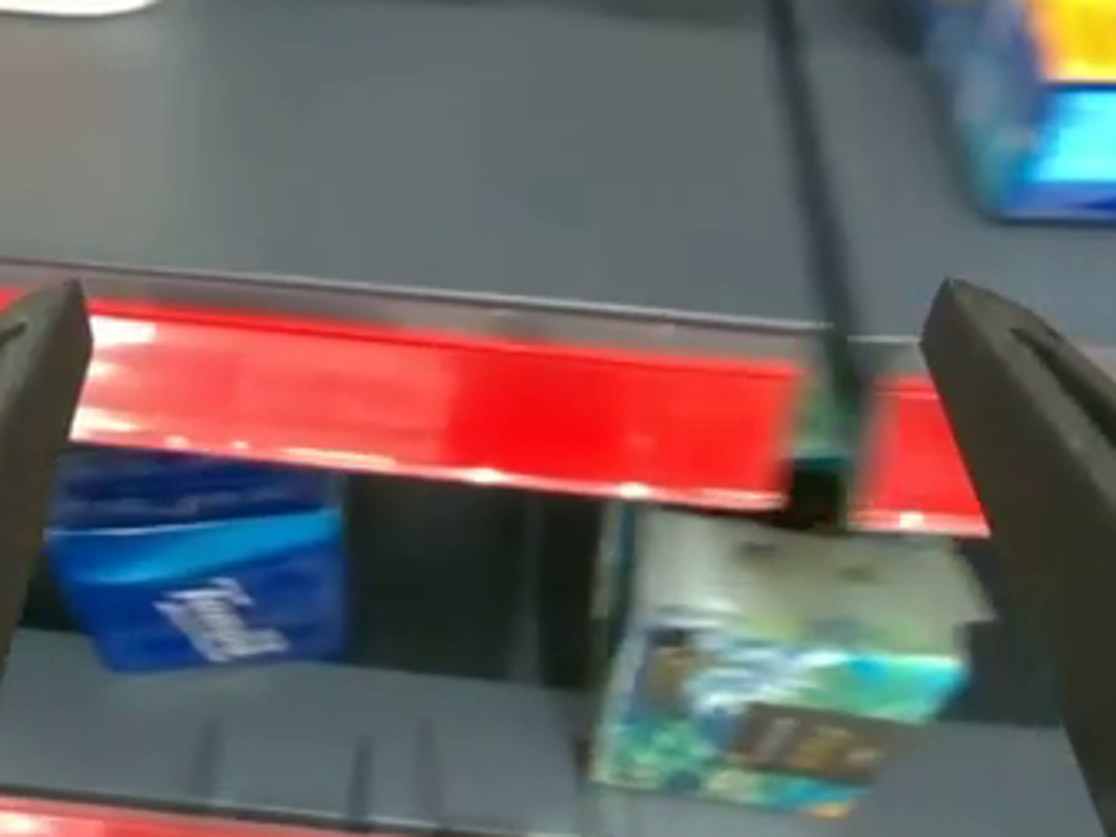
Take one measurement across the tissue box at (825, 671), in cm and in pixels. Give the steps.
Actual size ~ 14.3 cm
Endpoints: (615, 648), (958, 687)
Size in pixels = sqrt((958 - 615)**2 + (687 - 648)**2) = 345 px
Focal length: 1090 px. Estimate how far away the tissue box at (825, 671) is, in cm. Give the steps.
Depth = focal length * actual size / size in pixels = 1090 * 14.3 / 345 = 45.2 cm
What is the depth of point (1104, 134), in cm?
26.5
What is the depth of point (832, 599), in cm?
45.8
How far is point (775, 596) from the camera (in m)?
0.46
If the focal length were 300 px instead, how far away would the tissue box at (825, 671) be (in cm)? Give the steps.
Depth = focal length * actual size / size in pixels = 300 * 14.3 / 345 = 12.4 cm
